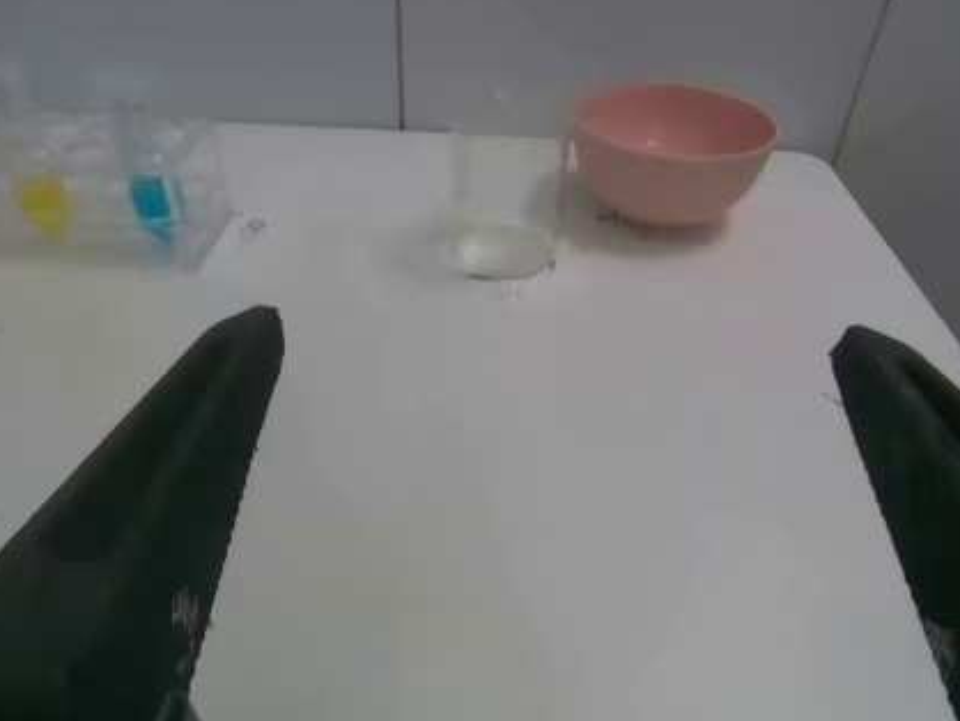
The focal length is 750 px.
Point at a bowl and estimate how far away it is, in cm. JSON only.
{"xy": [680, 125], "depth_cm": 59.2}
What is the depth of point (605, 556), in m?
0.323
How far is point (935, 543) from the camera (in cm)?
9.3
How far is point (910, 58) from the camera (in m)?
0.625
